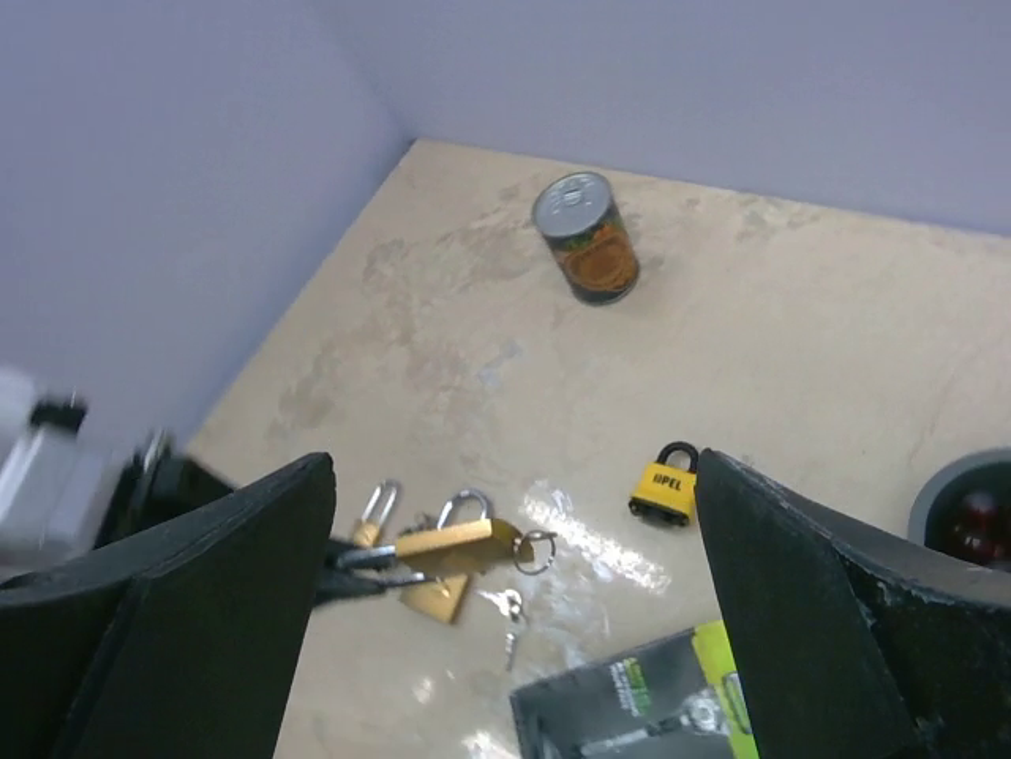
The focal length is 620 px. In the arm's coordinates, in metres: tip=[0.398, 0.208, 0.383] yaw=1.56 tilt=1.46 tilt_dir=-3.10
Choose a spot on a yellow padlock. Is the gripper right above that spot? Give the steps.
Yellow padlock: at (665, 494)
Where the gripper would land: (744, 674)
Offset right in the image ≈ -0.030 m
Offset up in the image ≈ 0.126 m
Image right, in the arm's axes = (cos(yaw), sin(yaw)) = (cos(1.56), sin(1.56)) = (0.011, 1.000)
Image up, in the arm's axes = (-sin(yaw), cos(yaw)) = (-1.000, 0.011)
Move = offset right · image right + offset up · image up = -0.030 · (0.011, 1.000) + 0.126 · (-1.000, 0.011) = (-0.126, -0.029) m
Goal = tip + move = (0.398, 0.208) + (-0.126, -0.029) = (0.272, 0.179) m
Distance to move = √((-0.126)² + (-0.029)²) = 0.129 m
Lined up (within 0.02 m)? 0.129 ≥ 0.02, so no
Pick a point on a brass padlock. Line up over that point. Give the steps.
Brass padlock: at (436, 600)
Where the gripper would land: (744, 674)
Offset right in the image ≈ -0.236 m
Offset up in the image ≈ 0.069 m
Image right, in the arm's axes = (cos(yaw), sin(yaw)) = (cos(1.56), sin(1.56)) = (0.011, 1.000)
Image up, in the arm's axes = (-sin(yaw), cos(yaw)) = (-1.000, 0.011)
Move = offset right · image right + offset up · image up = -0.236 · (0.011, 1.000) + 0.069 · (-1.000, 0.011) = (-0.072, -0.235) m
Goal = tip + move = (0.398, 0.208) + (-0.072, -0.235) = (0.326, -0.027) m
Distance to move = √((-0.072)² + (-0.235)²) = 0.246 m
Lined up before the move (within 0.02 m)? 0.246 ≥ 0.02, so no
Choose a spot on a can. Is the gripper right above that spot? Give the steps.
Can: at (577, 220)
Where the gripper would land: (744, 674)
Offset right in the image ≈ -0.056 m
Offset up in the image ≈ 0.348 m
Image right, in the arm's axes = (cos(yaw), sin(yaw)) = (cos(1.56), sin(1.56)) = (0.011, 1.000)
Image up, in the arm's axes = (-sin(yaw), cos(yaw)) = (-1.000, 0.011)
Move = offset right · image right + offset up · image up = -0.056 · (0.011, 1.000) + 0.348 · (-1.000, 0.011) = (-0.349, -0.052) m
Goal = tip + move = (0.398, 0.208) + (-0.349, -0.052) = (0.049, 0.156) m
Distance to move = √((-0.349)² + (-0.052)²) = 0.353 m
Lined up (within 0.02 m)? 0.353 ≥ 0.02, so no
